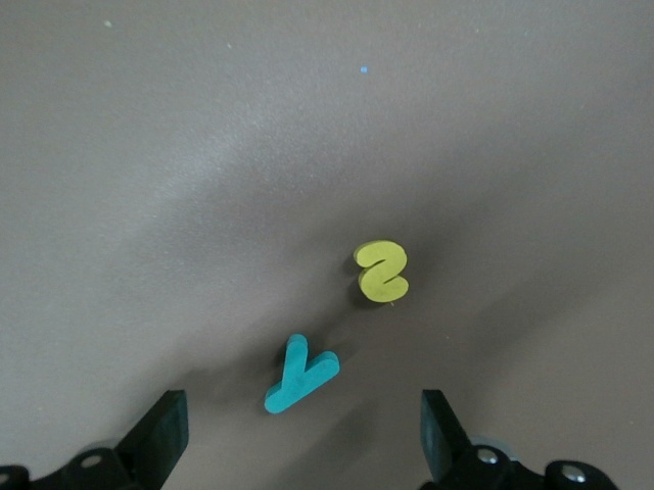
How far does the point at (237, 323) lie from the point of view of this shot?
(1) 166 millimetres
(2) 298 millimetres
1

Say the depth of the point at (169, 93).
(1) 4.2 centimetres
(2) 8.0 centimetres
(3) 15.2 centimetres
3

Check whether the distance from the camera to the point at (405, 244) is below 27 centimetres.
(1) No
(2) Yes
2

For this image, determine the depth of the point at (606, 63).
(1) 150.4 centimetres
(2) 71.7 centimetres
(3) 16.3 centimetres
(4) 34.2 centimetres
3

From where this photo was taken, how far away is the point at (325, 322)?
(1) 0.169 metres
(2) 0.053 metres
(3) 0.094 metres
1

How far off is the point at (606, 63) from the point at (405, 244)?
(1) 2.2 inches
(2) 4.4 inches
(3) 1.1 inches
2

